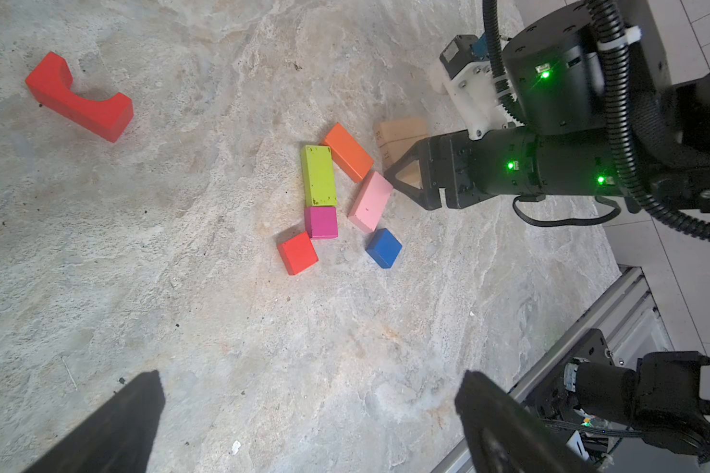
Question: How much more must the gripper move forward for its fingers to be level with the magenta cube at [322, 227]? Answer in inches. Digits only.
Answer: 8.5

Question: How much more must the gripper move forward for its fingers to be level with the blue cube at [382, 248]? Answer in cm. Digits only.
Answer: 22.9

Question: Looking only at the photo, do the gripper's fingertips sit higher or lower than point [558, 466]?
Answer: higher

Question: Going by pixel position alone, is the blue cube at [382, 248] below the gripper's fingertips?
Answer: no

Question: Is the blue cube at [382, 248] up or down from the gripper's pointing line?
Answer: down

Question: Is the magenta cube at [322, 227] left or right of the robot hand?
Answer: right

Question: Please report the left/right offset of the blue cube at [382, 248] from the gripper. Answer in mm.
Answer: right: 82

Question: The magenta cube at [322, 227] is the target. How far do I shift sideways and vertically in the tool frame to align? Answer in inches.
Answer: right: 0.6; down: 3.0

